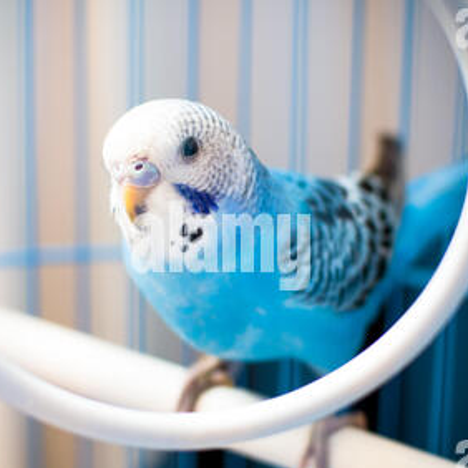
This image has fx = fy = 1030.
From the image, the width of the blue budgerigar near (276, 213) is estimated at 46 millimetres.
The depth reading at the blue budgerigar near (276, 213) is 200 millimetres.
